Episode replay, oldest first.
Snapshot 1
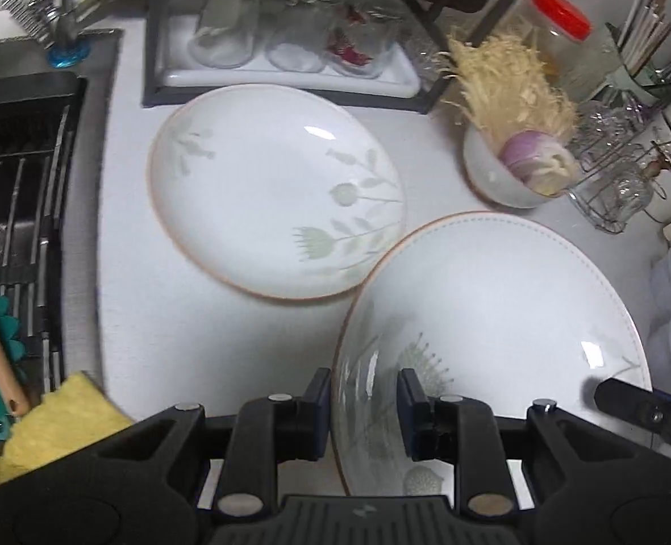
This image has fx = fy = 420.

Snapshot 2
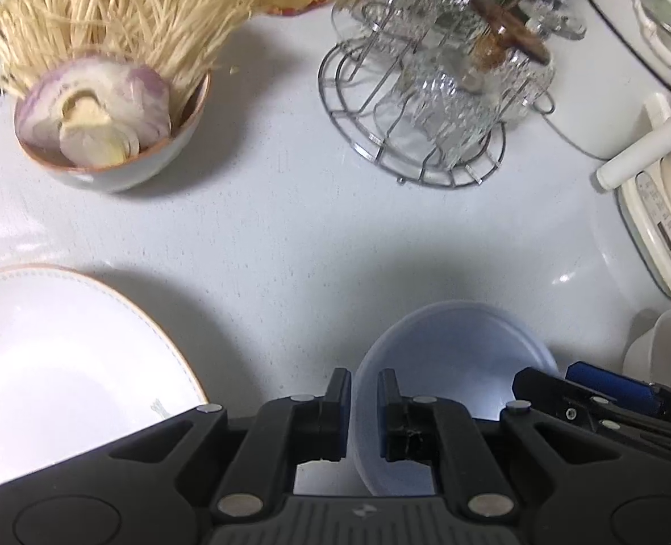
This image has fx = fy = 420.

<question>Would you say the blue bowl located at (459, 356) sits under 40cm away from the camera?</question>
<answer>Yes</answer>
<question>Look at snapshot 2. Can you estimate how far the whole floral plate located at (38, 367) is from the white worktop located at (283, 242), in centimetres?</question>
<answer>16.7cm</answer>
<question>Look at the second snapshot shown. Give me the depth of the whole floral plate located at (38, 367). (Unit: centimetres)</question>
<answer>18.9cm</answer>
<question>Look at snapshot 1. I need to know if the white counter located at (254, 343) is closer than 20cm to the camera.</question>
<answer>No</answer>
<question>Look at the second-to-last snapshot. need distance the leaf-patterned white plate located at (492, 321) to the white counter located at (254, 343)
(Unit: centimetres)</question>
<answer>14.5cm</answer>
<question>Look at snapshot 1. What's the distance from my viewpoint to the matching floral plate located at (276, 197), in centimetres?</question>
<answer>31.0cm</answer>
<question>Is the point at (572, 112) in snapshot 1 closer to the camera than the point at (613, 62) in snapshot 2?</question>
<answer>No</answer>
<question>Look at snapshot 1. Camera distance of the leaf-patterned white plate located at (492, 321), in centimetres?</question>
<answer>19.0cm</answer>
